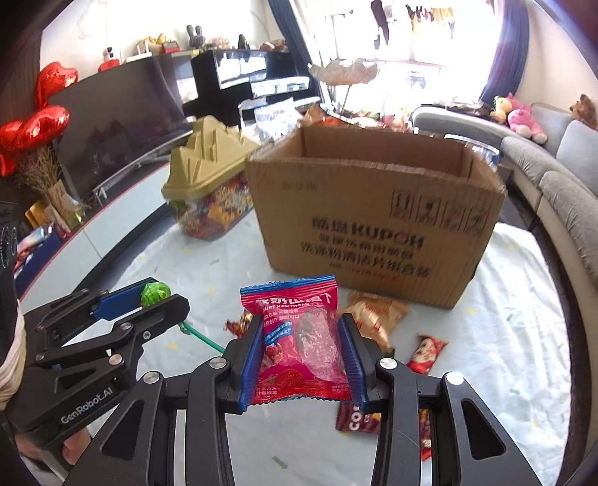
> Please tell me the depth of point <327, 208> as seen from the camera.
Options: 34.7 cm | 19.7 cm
19.7 cm
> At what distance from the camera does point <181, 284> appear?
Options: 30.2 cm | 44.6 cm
30.2 cm
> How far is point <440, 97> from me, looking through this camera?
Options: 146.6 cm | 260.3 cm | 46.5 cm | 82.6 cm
260.3 cm
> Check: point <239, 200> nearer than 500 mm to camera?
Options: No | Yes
Yes
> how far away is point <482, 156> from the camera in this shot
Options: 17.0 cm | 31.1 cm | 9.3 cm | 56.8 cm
17.0 cm
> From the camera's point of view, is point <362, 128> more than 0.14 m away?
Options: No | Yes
Yes
